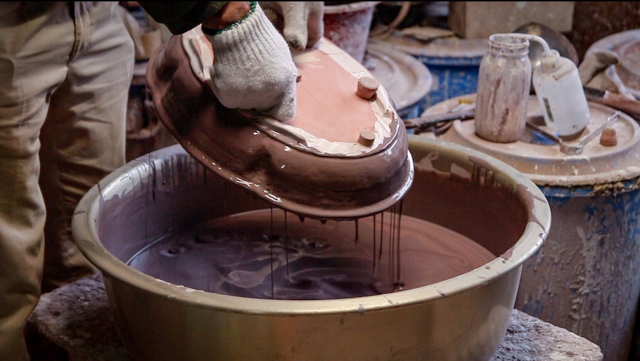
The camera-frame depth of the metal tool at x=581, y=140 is 173 centimeters.
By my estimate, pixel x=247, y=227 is 159 centimeters from the camera.
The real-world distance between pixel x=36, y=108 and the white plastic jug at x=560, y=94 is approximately 83 centimeters.
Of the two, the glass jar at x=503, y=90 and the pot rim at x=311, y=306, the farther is the glass jar.
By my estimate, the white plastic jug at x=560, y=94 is 175 centimeters from the camera.
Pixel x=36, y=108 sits 143 centimeters from the camera.
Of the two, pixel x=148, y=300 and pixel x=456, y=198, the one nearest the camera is pixel x=148, y=300.
